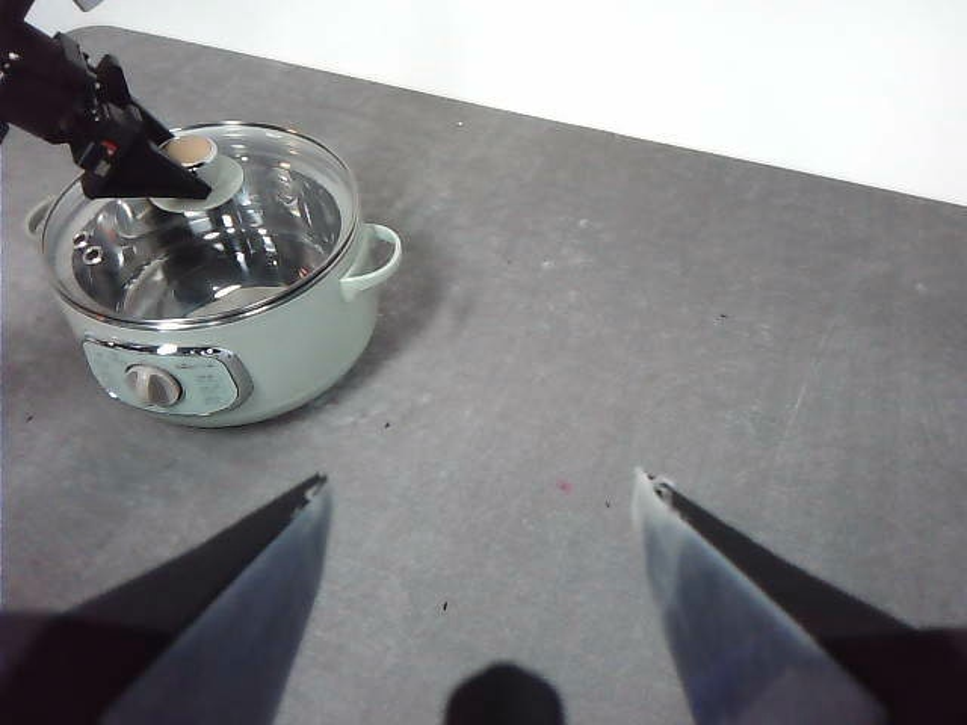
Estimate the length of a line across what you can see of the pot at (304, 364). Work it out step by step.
Real size ≈ 22.6 cm
Edge pixels: (84, 348), (358, 202)
Apparent size = sqrt((358 - 84)^2 + (348 - 202)^2) = 310 px
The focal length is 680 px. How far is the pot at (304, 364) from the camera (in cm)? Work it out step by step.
Depth = focal length * real size / apparent size = 680 * 22.6 / 310 = 49.6 cm
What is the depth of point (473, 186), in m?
0.786
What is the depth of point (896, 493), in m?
0.542
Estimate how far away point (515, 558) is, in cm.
50.0
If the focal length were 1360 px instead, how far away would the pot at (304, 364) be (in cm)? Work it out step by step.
Depth = focal length * real size / apparent size = 1360 * 22.6 / 310 = 99.1 cm
